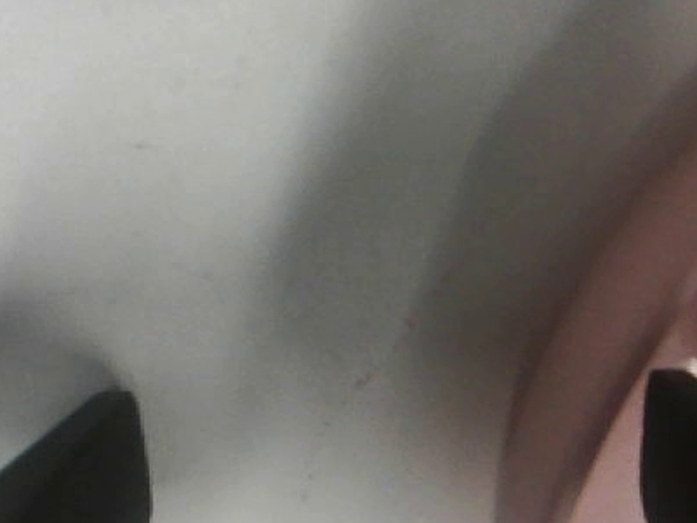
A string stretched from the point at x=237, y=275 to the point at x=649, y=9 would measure 6.2 cm.
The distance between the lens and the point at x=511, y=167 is 11.3 cm.
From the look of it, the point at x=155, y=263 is 11.0 cm from the camera.
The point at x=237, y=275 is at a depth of 11.3 cm.
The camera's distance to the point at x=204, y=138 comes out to 10.4 cm.
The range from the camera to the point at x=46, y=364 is 11.4 cm.
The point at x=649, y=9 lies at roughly 10.6 cm from the camera.
